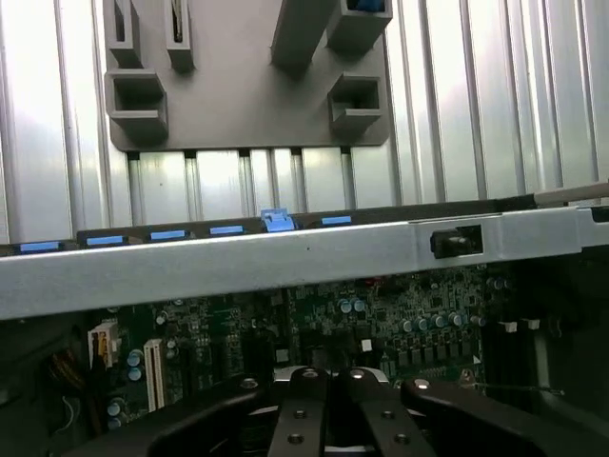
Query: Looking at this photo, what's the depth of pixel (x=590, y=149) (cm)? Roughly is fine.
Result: 34 centimetres.
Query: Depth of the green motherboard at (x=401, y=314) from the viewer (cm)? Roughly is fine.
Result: 28 centimetres.
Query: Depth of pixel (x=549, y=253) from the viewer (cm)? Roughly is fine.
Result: 13 centimetres.
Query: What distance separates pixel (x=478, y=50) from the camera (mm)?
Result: 324 millimetres.
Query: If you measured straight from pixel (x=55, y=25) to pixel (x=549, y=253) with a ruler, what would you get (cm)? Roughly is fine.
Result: 33 centimetres.
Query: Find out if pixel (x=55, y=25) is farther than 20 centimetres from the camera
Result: Yes.
